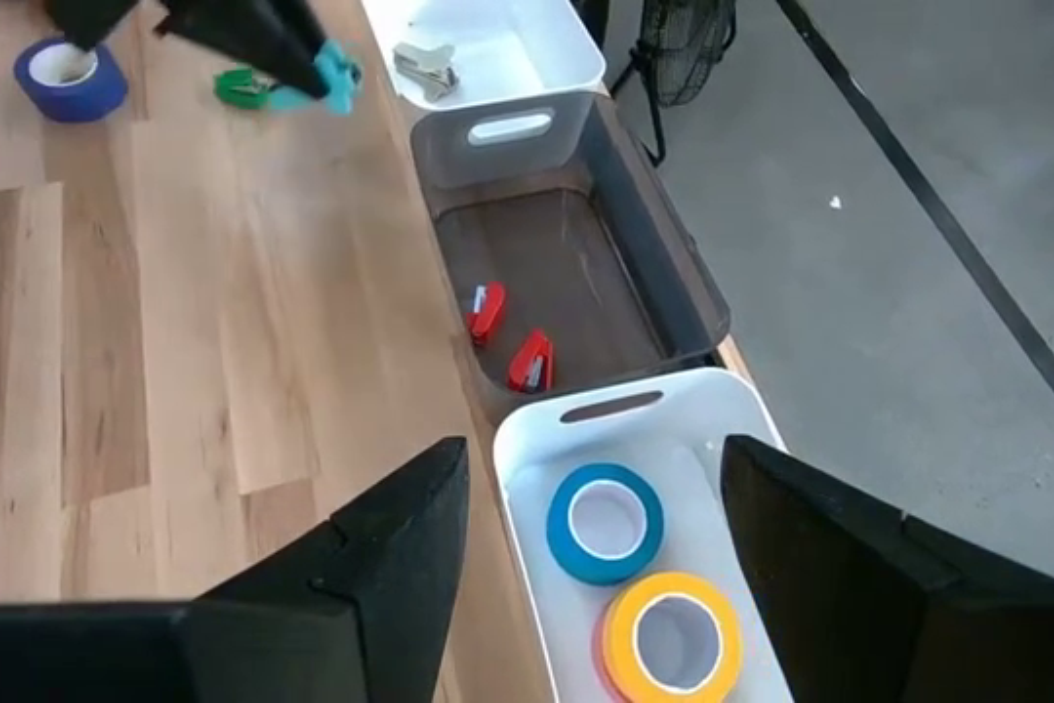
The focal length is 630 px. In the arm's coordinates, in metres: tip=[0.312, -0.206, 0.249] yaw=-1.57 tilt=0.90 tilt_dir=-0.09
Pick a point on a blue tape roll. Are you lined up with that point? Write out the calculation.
Blue tape roll: pixel (604, 520)
Spot straight below the gripper: (508, 636)
Error right in the picture ≈ 0.050 m
Error up in the picture ≈ 0.057 m
Picture right, in the arm's axes = (cos(yaw), sin(yaw)) = (cos(-1.57), sin(-1.57)) = (0.001, -1.000)
Picture up, in the arm's axes = (-sin(yaw), cos(yaw)) = (1.000, 0.001)
Move = error right · picture right + error up · picture up = 0.050 · (0.001, -1.000) + 0.057 · (1.000, 0.001) = (0.057, -0.050) m
New position = tip + move = (0.312, -0.206) + (0.057, -0.050) = (0.369, -0.256) m
Distance to move = √(0.057² + (-0.050)²) = 0.076 m
Lined up (within 0.02 m)? 0.076 ≥ 0.02, so no
